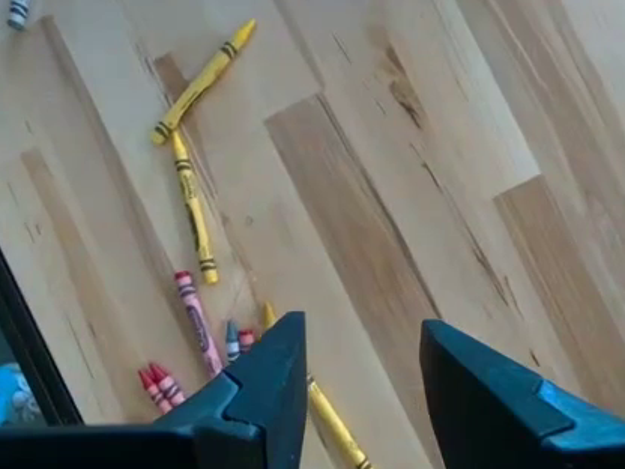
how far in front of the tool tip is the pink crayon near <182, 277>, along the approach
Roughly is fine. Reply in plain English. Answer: To be level with the pink crayon near <182, 277>, the gripper must still advance 17 centimetres.
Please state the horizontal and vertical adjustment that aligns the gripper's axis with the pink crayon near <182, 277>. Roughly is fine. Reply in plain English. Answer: In the gripper's own frame, pointing the fingers straight at the pink crayon near <182, 277> calls for a shift of 10 centimetres left and 6 centimetres down.
